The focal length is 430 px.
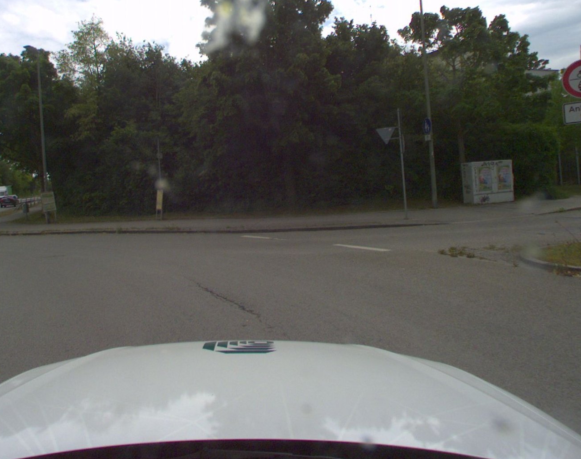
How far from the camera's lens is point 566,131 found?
72.7 feet

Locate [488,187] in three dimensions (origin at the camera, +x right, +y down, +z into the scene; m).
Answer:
(7.34, -1.63, 17.43)

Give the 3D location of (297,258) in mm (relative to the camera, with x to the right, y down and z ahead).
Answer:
(88, 510, 8135)

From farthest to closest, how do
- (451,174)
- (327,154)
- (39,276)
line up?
1. (451,174)
2. (327,154)
3. (39,276)

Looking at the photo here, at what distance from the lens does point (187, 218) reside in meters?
17.0

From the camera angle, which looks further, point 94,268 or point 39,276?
point 94,268

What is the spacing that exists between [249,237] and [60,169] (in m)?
20.0

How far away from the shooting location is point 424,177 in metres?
19.2

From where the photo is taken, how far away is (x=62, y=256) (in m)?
9.43

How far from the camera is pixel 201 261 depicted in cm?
818

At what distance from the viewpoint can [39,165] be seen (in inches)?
866

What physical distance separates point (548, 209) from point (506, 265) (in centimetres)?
972

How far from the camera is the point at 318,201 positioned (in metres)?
18.1

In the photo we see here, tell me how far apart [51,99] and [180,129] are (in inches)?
298

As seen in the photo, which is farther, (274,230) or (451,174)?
(451,174)

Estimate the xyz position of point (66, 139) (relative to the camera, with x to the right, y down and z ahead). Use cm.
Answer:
(-1171, -454, 2095)

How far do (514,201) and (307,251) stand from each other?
12.1 metres

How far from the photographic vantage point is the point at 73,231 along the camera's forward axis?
15433 millimetres

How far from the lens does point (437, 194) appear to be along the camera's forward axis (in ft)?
54.4

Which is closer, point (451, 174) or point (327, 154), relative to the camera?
point (327, 154)

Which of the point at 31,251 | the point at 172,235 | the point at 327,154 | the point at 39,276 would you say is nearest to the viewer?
the point at 39,276

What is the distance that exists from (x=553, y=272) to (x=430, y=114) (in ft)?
47.0

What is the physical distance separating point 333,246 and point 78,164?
63.8ft
